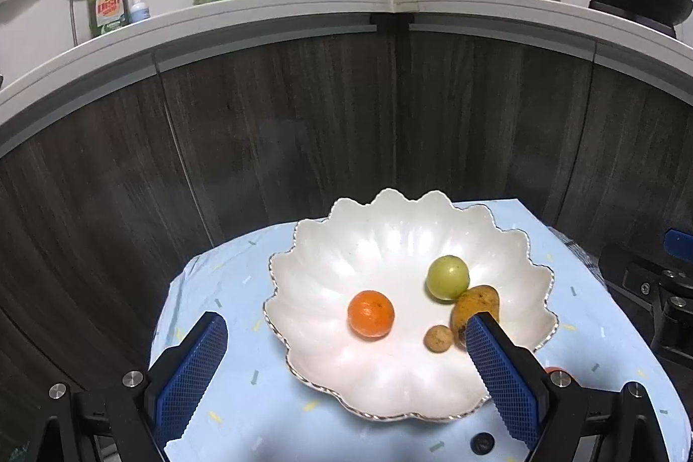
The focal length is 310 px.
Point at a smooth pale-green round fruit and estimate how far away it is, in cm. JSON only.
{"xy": [447, 278], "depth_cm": 30.2}
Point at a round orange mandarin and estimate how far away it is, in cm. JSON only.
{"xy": [371, 313], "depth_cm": 27.7}
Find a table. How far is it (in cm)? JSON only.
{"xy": [229, 450], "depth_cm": 20.5}
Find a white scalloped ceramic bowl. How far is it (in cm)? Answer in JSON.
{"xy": [400, 234], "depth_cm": 38.4}
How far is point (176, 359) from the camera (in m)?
0.077
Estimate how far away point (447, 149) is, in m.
0.569
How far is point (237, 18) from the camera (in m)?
0.320
